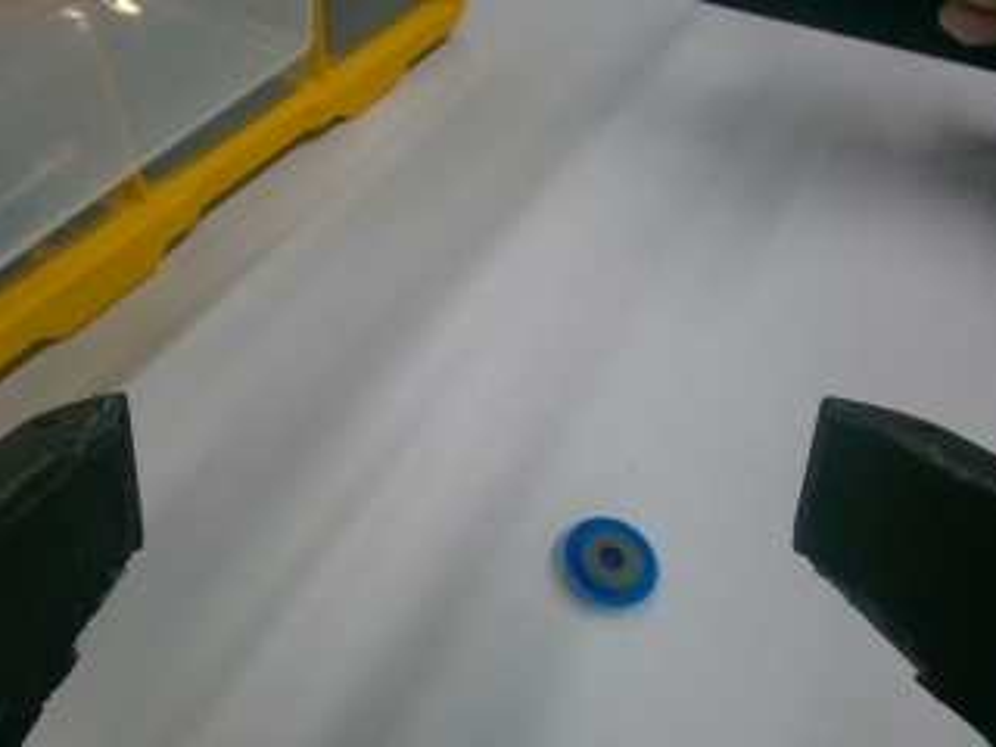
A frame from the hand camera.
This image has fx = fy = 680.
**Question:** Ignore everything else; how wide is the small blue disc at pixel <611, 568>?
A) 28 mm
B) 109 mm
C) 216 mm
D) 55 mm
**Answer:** A

